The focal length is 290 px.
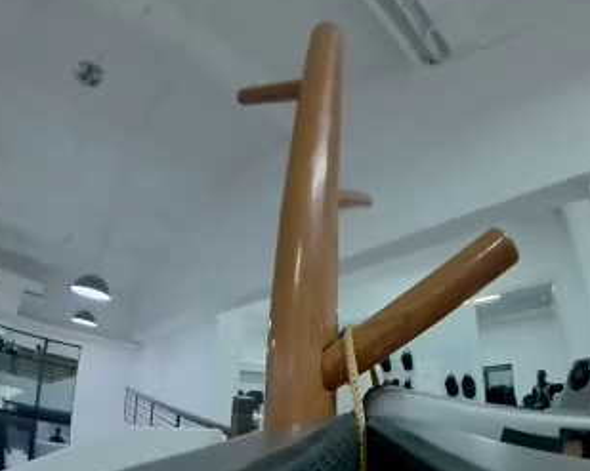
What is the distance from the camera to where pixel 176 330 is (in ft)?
14.383

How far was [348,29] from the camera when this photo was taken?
1856 millimetres

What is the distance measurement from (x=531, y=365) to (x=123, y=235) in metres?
7.704

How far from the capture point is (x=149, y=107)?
104.60 inches

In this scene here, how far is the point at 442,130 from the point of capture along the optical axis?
150.0cm

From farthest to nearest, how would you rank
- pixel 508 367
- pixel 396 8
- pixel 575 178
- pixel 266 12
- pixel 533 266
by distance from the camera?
1. pixel 508 367
2. pixel 533 266
3. pixel 266 12
4. pixel 396 8
5. pixel 575 178

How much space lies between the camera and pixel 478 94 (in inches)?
54.36

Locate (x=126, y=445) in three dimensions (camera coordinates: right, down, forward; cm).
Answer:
(-131.8, 147.2, 171.9)

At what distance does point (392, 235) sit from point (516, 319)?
5.187 meters

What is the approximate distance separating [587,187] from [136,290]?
7209 mm

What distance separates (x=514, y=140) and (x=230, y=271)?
264.0cm

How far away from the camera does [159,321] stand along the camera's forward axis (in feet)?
14.717

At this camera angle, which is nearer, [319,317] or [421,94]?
[319,317]

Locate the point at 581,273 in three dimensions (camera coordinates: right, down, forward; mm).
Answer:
(2744, 291, 1936)

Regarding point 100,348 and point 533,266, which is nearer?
point 533,266

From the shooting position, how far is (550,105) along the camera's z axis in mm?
1014

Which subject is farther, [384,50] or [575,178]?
[384,50]

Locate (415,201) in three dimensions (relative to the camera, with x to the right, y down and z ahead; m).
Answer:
(0.639, -0.198, 1.466)

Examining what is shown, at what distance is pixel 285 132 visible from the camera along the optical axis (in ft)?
9.138

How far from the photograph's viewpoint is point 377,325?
110 millimetres

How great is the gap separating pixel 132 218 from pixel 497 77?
4573 mm

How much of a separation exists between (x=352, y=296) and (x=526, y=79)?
3.383m

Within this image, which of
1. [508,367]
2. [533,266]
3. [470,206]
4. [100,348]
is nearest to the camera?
[470,206]
